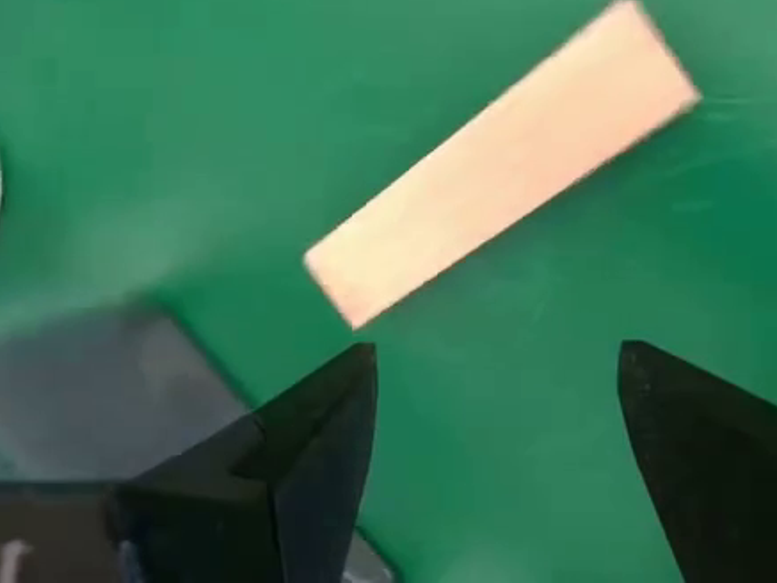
Confirm or deny: the salmon-pink bar is wider than 6 centimeters.
no
How far does the salmon-pink bar extend at its longest?
I'd say 11 centimeters.
